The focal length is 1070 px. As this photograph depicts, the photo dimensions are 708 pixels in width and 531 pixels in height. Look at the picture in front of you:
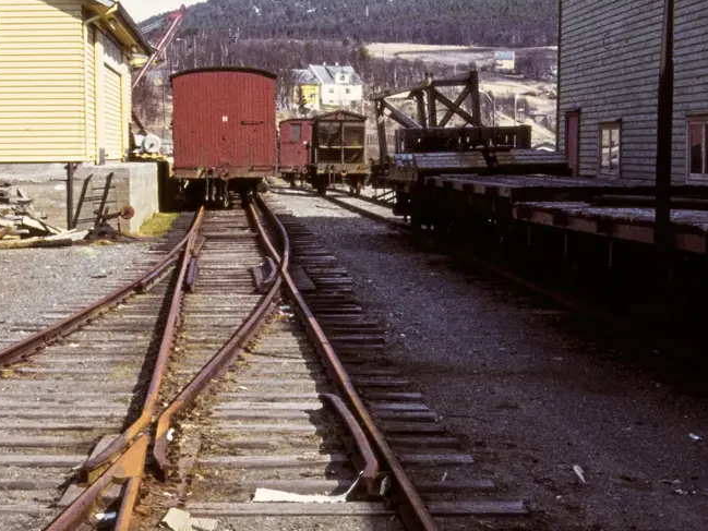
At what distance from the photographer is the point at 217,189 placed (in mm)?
28573

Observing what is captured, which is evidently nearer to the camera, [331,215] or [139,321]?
[139,321]

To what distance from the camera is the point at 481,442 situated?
6.15m

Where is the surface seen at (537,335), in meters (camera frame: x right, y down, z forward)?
(1.64, 0.62, 9.83)

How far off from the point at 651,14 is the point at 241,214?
10.8 metres

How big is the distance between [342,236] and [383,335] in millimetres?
10428

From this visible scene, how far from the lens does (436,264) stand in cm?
1538

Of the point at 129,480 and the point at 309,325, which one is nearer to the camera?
the point at 129,480

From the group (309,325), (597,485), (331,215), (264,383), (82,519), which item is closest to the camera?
(82,519)

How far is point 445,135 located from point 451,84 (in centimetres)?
230

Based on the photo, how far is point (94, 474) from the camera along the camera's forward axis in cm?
502

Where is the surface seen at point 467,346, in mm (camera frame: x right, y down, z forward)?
(957, 684, 9269)

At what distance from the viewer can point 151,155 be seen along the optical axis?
32.2m

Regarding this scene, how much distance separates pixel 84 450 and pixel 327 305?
17.8ft

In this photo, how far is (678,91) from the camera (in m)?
17.3

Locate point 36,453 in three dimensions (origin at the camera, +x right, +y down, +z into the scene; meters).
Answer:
(-1.68, 0.99, 5.56)

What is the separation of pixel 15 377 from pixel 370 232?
13.6 meters

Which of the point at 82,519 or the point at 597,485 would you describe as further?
the point at 597,485

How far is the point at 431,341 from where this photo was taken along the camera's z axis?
940 cm

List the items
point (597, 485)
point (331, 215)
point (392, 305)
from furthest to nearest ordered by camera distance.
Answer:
1. point (331, 215)
2. point (392, 305)
3. point (597, 485)

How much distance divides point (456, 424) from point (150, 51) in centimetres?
2564

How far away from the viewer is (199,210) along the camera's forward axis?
25.1m

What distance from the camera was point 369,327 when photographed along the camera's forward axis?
9.73m
